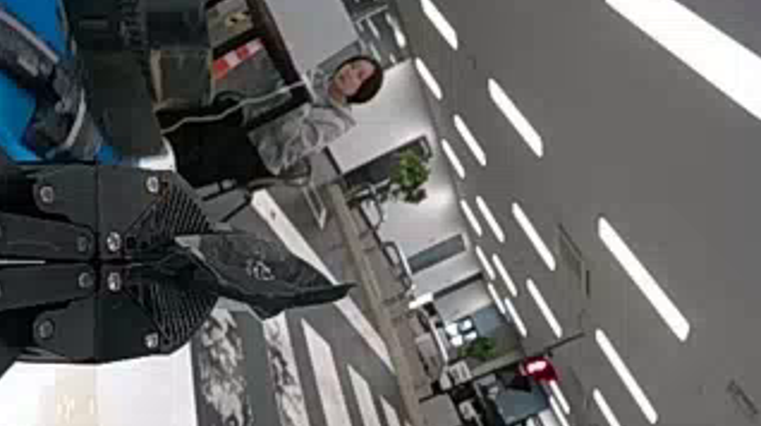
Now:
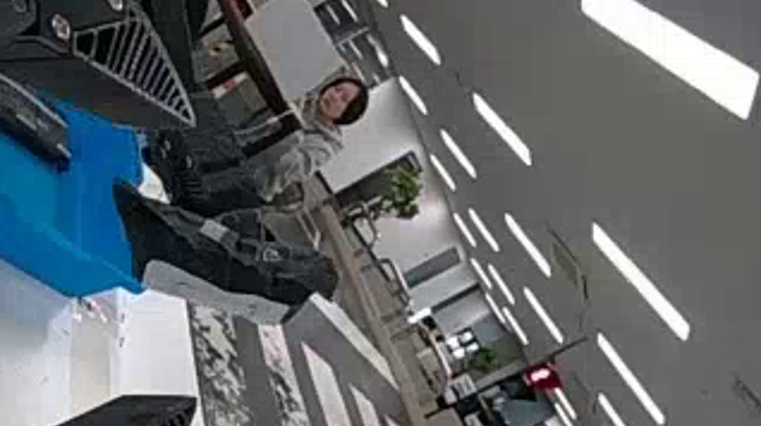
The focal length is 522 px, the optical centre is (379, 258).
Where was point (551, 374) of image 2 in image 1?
[547, 366]
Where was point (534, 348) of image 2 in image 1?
[532, 340]
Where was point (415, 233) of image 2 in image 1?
[421, 218]
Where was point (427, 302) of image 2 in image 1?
[429, 288]
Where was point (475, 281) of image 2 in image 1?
[478, 270]
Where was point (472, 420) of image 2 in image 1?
[466, 406]
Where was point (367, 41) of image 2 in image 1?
[385, 20]
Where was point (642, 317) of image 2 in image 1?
[642, 315]
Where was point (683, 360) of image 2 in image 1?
[680, 359]
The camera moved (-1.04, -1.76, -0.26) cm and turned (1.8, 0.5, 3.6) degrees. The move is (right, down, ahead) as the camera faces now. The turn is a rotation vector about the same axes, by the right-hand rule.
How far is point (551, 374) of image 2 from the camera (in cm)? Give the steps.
Same point in image 1: (547, 366)
Lens distortion: small
Without the rotation = (547, 366) rotated by (-1.8, -0.5, -3.6) degrees = (550, 372)
Parallax in y = 372 - 374 = -2 px, too small to triangulate
Estimated depth: about 679.8 cm
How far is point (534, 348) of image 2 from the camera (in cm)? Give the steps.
Same point in image 1: (532, 340)
Lens distortion: small
Without the rotation = (532, 340) rotated by (-1.8, -0.5, -3.6) degrees = (533, 347)
Parallax in x = 533 - 534 = -1 px, too small to triangulate
Estimated depth: about 913.5 cm
